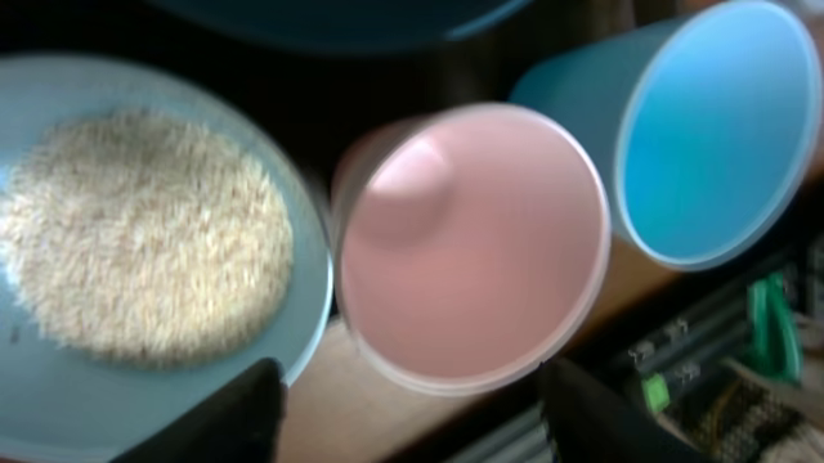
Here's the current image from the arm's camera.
Before approaching the light-blue cup located at 685,100, the arm must first move 102 millimeters right and 48 millimeters up.
Relative to the end effector, the small pink cup located at 484,308 falls on the right.
In the pointing direction, the distance still to close between the jaws and the light-blue cup located at 685,100 is 92 millimeters.
